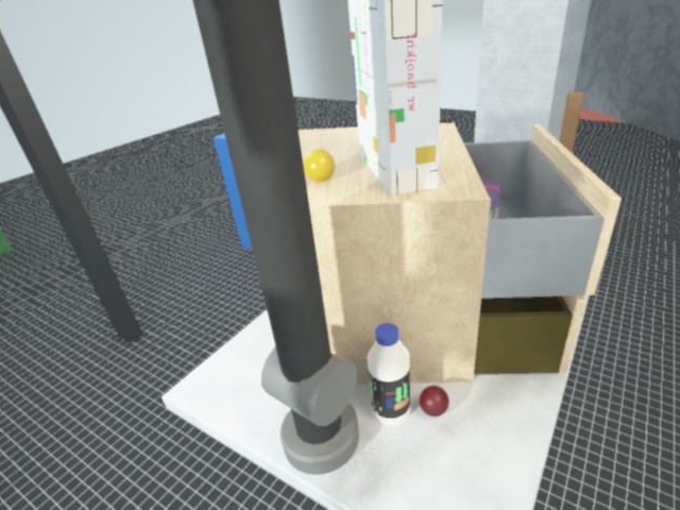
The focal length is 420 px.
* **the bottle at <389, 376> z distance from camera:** 53.7 centimetres
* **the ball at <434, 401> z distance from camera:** 57.0 centimetres
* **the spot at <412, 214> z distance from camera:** 49.3 centimetres
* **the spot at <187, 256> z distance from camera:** 263.9 centimetres
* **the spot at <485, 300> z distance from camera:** 78.3 centimetres
